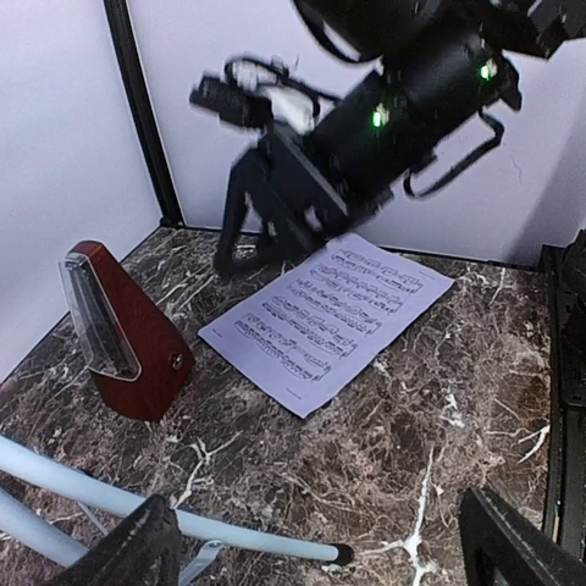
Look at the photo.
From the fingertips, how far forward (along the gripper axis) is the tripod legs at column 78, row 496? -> Around 3.6 cm.
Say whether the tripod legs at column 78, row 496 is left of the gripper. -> Yes.
